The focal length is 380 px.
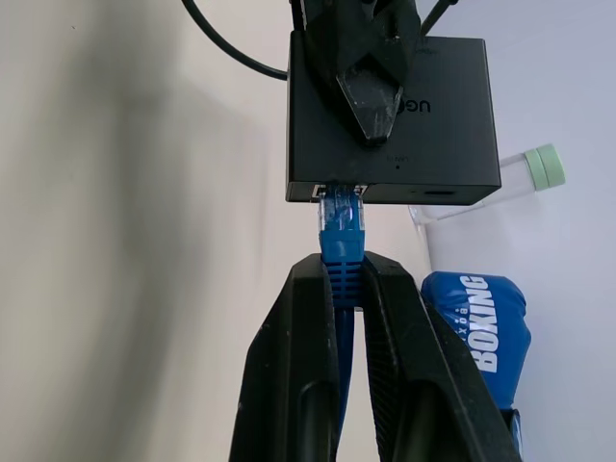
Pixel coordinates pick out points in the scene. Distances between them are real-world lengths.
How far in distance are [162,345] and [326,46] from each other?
128mm

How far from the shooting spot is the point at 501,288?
0.564 m

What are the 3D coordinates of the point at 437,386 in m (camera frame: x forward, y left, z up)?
(0.058, -0.020, -0.024)

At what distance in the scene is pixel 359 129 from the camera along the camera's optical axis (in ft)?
0.302

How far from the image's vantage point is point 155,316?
0.155m

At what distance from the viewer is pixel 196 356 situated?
0.169 meters

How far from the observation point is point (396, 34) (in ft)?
0.305

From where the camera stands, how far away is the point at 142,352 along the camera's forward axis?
0.480 feet

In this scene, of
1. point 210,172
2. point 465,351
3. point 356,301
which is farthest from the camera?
point 210,172

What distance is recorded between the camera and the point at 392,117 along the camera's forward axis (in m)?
0.093

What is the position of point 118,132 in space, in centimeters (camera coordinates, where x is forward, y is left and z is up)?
(16.4, 8.0, 4.2)

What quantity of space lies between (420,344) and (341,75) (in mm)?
62

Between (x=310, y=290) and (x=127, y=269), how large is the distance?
103 millimetres

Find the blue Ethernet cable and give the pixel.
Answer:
[342, 251]

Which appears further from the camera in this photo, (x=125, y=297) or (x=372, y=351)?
(x=125, y=297)

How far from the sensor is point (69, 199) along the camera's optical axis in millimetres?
136

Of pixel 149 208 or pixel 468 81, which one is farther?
pixel 149 208
